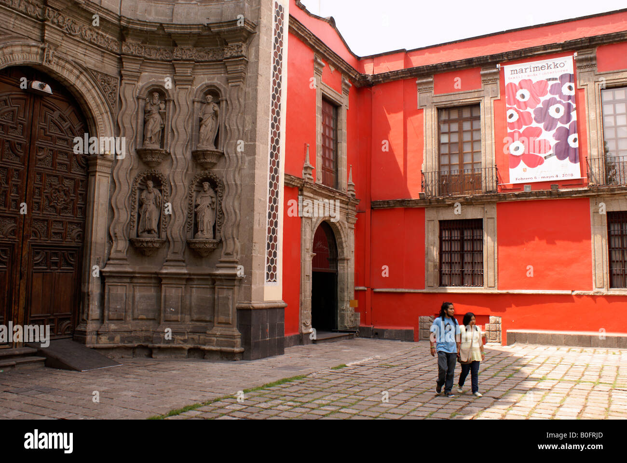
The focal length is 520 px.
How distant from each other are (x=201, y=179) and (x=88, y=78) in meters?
2.71

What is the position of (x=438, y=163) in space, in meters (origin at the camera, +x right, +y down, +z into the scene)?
(3.66, -1.99, 15.29)

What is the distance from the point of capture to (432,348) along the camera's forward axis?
704cm

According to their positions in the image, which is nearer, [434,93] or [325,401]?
[325,401]

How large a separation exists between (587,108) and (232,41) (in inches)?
366

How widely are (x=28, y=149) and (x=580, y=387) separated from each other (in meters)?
9.51

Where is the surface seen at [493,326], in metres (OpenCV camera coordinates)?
(4.83, 2.55, 14.02)

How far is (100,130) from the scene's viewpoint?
9.83 m

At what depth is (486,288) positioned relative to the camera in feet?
46.7

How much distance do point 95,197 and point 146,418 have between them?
213 inches

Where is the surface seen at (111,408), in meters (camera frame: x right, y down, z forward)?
(-2.30, 2.01, 5.92)

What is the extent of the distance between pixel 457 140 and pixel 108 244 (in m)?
10.1

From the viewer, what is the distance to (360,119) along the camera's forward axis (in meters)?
16.2

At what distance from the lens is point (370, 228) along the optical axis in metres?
15.9

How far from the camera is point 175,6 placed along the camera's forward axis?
34.9ft

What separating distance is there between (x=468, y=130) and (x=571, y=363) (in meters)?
7.44

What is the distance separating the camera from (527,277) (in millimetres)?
13820

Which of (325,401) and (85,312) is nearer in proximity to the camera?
(325,401)

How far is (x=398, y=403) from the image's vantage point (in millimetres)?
6434

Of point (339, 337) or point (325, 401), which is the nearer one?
point (325, 401)

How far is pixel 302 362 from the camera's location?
970 centimetres
